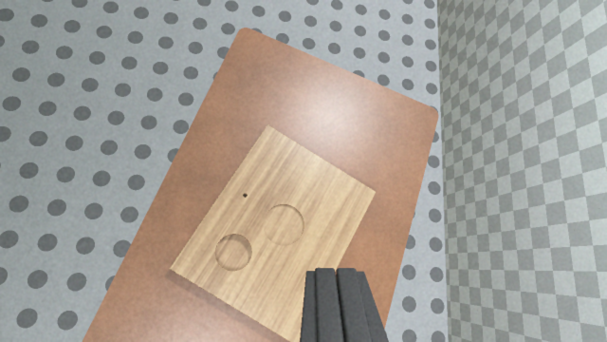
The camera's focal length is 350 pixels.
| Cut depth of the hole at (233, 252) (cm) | 0.8 |
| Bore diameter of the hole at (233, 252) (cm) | 4.1 |
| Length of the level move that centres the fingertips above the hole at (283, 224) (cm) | 6.0 |
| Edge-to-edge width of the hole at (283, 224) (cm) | 4.8 |
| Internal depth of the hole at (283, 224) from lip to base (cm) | 0.3 |
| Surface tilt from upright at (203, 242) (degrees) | 90 |
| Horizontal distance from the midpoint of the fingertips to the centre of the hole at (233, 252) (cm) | 4.4 |
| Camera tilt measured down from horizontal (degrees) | 72 |
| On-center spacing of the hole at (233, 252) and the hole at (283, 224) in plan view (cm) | 6.4 |
